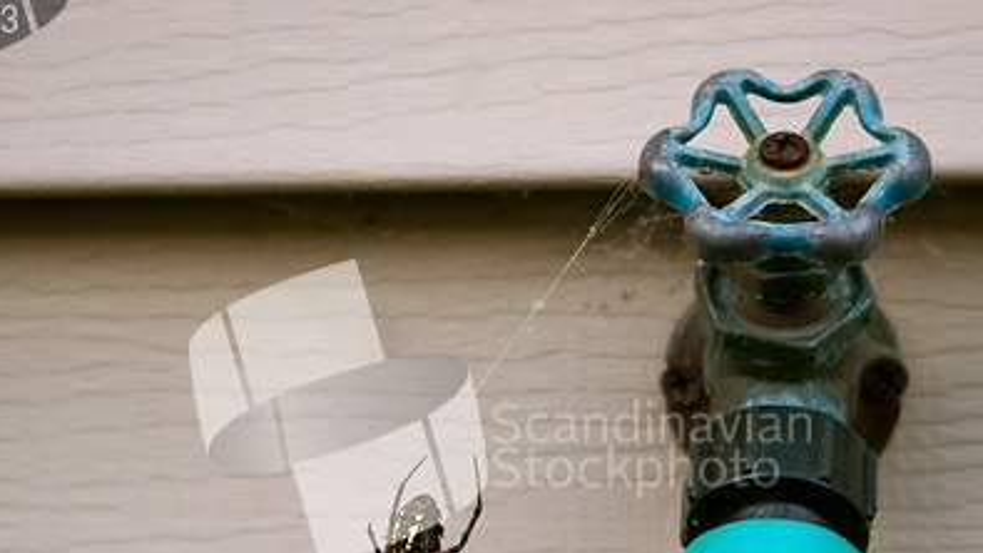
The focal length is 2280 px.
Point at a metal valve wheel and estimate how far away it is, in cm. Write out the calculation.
Position in the image: (785, 173)
Edge pixels: (640, 175), (929, 173)
Span in the image = sqrt((929 - 640)**2 + (175 - 173)**2) = 289 px
True span ~ 5.0 cm
Depth = focal length * true span / span in the image = 2280 * 5.0 / 289 = 39.4 cm
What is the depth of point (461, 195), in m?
0.487
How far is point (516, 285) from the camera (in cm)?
48.8
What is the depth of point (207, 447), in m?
0.493
